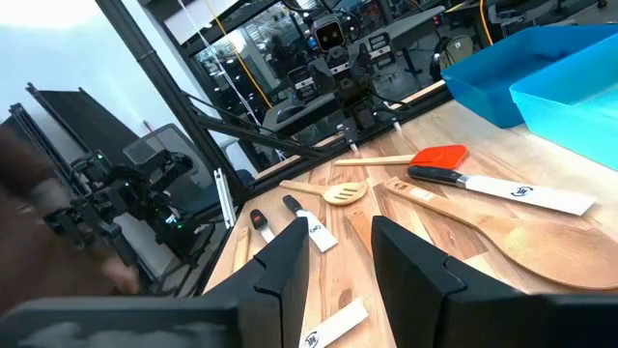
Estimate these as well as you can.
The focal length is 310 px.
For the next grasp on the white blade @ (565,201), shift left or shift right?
Easy: right.

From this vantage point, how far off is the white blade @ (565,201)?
30.5 cm from the camera.

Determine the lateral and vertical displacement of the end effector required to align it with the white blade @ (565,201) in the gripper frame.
It's 23.5 cm to the right and 7.6 cm down in the gripper's frame.

